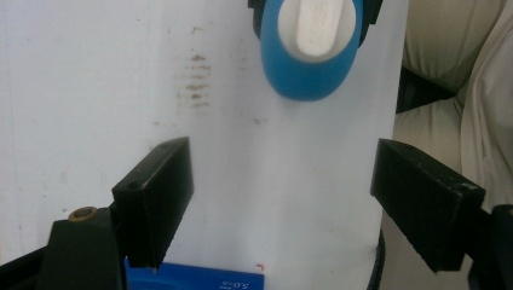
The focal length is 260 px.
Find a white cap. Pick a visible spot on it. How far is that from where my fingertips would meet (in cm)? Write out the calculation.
Where the fingertips would meet: at (280, 160), depth ≈ 11.2 cm
White cap: at (316, 21), depth ≈ 10.2 cm
Ahead = object depth − fingertip depth = 10.2 − 11.2 = -1.0 cm
Right of the fingertips ≈ 1.3 cm
Down from the fingertips ≈ -5.5 cm
Straight-line distance = √(ahead² + right² + down²) = √((-1.0)² + 1.3² + (-5.5)²) = 5.7 cm
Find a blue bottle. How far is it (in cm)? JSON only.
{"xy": [305, 79], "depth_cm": 12.9}
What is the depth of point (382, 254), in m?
0.323
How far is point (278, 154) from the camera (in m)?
0.320
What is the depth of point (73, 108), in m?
0.326
